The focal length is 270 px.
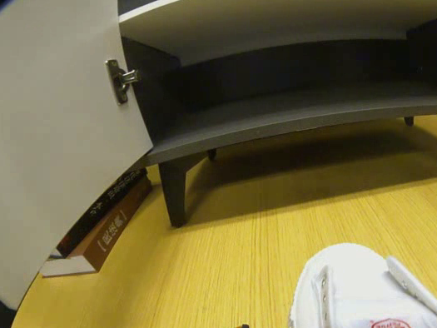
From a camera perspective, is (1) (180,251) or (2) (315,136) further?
(2) (315,136)

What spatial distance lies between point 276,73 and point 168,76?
20.6cm

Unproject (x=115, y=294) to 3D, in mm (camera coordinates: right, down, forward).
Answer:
(-137, 159, 269)

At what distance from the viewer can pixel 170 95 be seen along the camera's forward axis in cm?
42.4

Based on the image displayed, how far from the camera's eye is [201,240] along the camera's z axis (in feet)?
1.025

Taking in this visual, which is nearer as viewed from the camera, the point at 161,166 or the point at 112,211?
the point at 161,166

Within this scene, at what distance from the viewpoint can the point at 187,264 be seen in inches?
10.92

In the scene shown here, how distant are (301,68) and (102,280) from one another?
0.518m

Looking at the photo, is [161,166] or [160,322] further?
[161,166]

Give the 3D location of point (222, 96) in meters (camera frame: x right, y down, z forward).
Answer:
(0.000, -0.154, 0.525)

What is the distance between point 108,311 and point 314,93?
0.437 metres

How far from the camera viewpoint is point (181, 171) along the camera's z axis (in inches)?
13.48

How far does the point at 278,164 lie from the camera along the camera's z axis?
0.443 metres

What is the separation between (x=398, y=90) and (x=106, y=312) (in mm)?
503

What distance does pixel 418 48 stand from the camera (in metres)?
0.358

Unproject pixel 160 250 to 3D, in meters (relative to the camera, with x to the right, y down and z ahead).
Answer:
(-0.080, 0.118, 0.320)

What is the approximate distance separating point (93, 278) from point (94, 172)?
20.5 centimetres

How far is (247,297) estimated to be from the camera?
0.667 feet

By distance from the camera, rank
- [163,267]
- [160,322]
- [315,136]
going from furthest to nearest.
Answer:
[315,136]
[163,267]
[160,322]

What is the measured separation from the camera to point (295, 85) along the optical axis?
493mm

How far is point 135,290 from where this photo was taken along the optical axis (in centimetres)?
26.3

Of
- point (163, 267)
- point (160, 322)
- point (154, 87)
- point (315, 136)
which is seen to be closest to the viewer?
point (160, 322)

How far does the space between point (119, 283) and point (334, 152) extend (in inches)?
15.76
